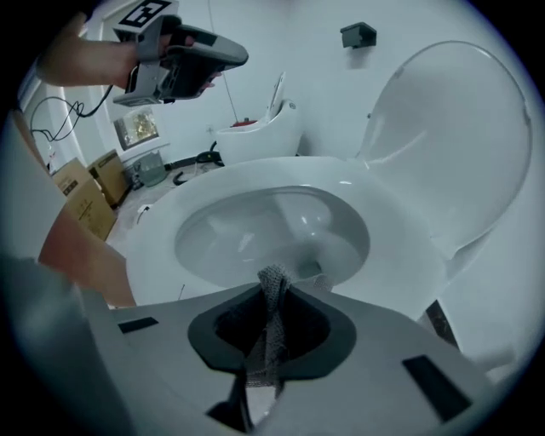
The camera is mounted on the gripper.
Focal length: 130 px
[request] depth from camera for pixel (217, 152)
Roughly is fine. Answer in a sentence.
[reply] Pixel (217, 152) lies at roughly 132 centimetres from the camera.
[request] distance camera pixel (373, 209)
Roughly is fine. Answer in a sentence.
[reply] Pixel (373, 209) is at a depth of 22 centimetres.
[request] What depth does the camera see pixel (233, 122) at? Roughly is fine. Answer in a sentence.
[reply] From where the picture was taken, pixel (233, 122) is about 131 centimetres away.
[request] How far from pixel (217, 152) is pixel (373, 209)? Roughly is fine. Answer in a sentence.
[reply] Between pixel (373, 209) and pixel (217, 152), the distance is 160 centimetres.
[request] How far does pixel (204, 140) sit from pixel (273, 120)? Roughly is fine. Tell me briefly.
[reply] Straight-line distance, pixel (273, 120) to pixel (204, 140): 111 centimetres.
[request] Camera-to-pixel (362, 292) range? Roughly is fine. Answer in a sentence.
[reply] Judging by eye, pixel (362, 292) is 13 centimetres from the camera.
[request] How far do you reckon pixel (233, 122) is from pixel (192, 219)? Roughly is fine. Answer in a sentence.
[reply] Taking depth into account, pixel (233, 122) and pixel (192, 219) are 166 centimetres apart.
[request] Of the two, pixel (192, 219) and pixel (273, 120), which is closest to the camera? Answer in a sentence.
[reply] For pixel (192, 219) versus pixel (273, 120), closer to the camera is pixel (192, 219).
